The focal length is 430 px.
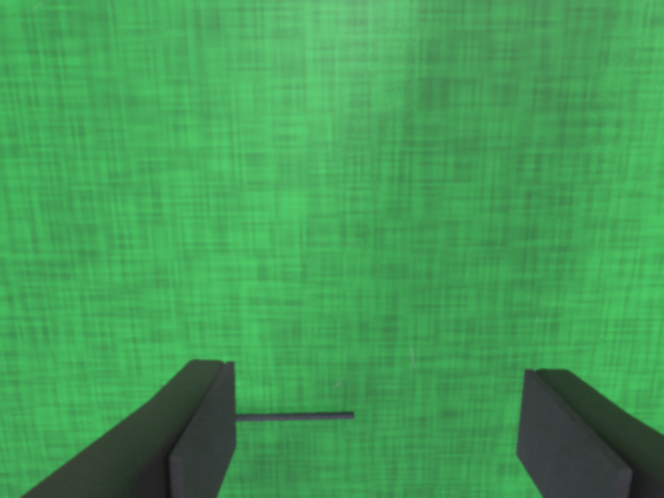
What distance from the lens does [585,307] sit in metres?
0.22

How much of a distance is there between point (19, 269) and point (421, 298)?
7.92 inches

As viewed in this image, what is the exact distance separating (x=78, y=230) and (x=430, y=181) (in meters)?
0.17

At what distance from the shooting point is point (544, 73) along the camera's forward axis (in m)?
0.20

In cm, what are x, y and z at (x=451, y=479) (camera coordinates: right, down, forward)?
(6.6, 12.7, 23.8)

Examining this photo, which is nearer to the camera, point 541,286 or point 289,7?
point 289,7

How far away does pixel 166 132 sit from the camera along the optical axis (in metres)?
0.20

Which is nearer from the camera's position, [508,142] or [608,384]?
[508,142]

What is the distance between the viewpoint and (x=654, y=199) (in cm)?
20.7

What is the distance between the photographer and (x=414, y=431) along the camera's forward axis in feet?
0.76

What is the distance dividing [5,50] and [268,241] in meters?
0.14

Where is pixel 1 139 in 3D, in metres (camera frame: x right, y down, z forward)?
(-0.155, -0.051, 0.202)

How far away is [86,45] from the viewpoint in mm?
193

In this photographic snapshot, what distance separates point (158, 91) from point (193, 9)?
39mm

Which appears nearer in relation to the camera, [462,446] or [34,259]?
[34,259]

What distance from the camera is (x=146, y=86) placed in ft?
0.65

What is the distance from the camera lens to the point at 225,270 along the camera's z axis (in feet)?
0.70
